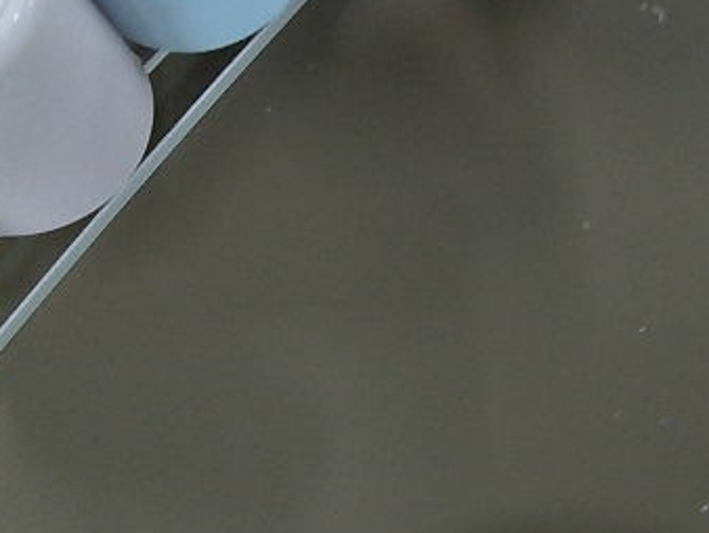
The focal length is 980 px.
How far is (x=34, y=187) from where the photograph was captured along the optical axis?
0.273m

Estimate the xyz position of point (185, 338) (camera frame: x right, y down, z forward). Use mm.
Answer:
(-63, 27, 382)

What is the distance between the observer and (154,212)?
385mm

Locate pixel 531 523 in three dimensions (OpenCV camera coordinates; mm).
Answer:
(67, 96, 371)

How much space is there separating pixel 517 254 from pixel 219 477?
140 mm

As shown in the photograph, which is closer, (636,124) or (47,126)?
(47,126)

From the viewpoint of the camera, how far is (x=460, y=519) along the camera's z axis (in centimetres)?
37.3

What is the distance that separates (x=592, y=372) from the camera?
1.218 ft

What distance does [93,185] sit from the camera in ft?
0.941

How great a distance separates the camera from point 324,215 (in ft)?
1.248

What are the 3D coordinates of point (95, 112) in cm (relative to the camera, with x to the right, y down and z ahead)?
(-6.9, -4.2, 26.9)

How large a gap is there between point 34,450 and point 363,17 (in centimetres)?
20.6

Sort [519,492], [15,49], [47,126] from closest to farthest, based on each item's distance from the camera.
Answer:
[15,49] < [47,126] < [519,492]

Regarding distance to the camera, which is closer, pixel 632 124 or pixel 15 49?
pixel 15 49

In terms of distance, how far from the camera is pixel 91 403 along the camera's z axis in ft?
1.259

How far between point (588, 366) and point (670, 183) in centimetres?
7.8

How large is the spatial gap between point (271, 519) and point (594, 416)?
12.7 centimetres

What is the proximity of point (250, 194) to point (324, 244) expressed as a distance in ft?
0.113

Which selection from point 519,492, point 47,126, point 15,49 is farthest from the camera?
point 519,492

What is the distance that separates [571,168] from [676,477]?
0.124 metres

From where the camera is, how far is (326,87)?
38.2cm

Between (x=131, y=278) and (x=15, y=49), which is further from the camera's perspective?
(x=131, y=278)

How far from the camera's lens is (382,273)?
37.8 cm
